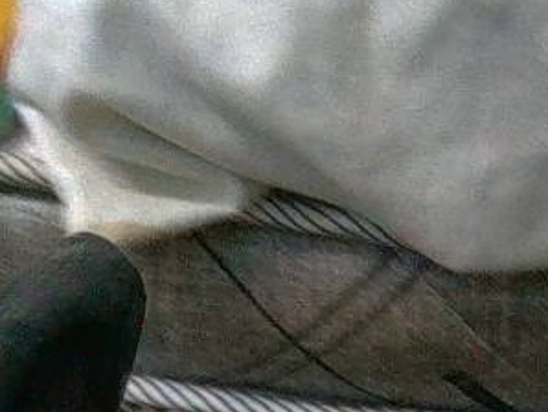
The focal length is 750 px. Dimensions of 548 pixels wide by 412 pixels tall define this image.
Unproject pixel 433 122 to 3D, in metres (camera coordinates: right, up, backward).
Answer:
(0.034, 0.017, -0.156)

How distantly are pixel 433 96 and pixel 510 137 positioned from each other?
1.8 cm

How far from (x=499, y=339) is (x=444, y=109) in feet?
0.261

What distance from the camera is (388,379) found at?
0.218 metres

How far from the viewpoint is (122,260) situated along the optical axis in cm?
9.7

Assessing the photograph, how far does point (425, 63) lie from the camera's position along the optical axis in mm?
151

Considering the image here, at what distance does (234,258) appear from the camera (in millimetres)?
201

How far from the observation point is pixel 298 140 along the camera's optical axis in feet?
0.552

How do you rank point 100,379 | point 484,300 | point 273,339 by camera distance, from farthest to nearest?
point 273,339 > point 484,300 > point 100,379

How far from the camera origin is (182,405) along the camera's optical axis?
0.776 feet

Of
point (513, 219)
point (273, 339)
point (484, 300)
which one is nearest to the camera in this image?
point (513, 219)

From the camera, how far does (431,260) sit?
18.8 cm

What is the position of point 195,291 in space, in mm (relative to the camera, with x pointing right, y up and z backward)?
(-21, -24, -209)

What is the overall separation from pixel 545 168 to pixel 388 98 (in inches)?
1.43

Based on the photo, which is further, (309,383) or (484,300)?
(309,383)

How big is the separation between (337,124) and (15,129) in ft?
0.357

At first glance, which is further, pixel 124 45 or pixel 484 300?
pixel 484 300

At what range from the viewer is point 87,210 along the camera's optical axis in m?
0.186

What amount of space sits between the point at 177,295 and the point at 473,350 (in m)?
0.085

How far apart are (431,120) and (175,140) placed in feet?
0.197

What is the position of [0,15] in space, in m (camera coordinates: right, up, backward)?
(-0.082, 0.057, -0.233)

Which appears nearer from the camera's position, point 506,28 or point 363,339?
point 506,28

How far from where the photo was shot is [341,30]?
153 millimetres
